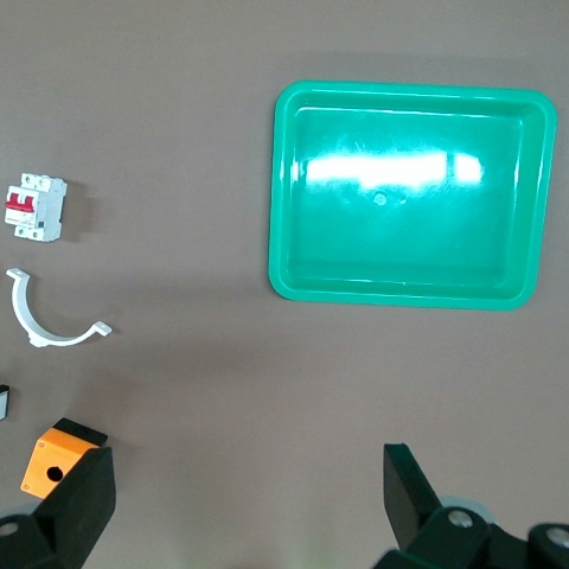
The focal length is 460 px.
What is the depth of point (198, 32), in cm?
55.7
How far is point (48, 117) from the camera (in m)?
0.578
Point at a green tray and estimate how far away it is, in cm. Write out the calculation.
Position in the image: (409, 192)
Opposite edges: (273, 189), (545, 201)
Apparent size = sqrt((545 - 273)^2 + (201 - 189)^2) = 272 px
Real size: about 33.0 cm
Distance = focal length * real size / apparent size = 460 * 33.0 / 272 = 55.8 cm
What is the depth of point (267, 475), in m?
0.646
